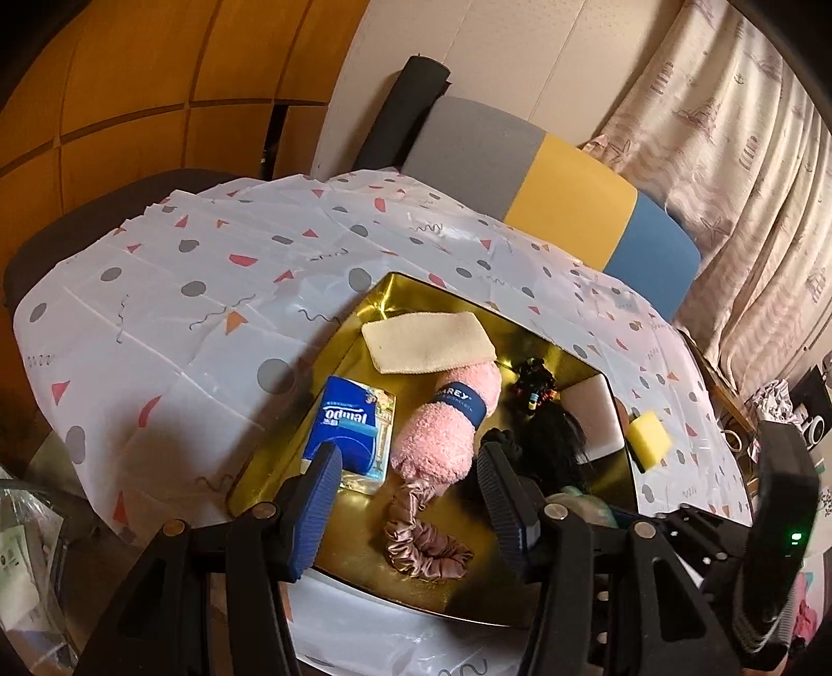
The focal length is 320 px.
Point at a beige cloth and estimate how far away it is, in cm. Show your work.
Position in the image: (417, 341)
Edge pixels: (367, 347), (488, 337)
Apparent size = √((488 - 367)² + (347 - 337)²) = 121 px
Actual size ≈ 10.6 cm
Distance = focal length · actual size / apparent size = 320 · 10.6 / 121 = 28.0 cm
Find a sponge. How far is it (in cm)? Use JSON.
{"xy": [648, 437], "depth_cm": 32.9}
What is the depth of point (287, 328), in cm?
28.0
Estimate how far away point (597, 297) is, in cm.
75.5
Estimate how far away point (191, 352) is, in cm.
22.6
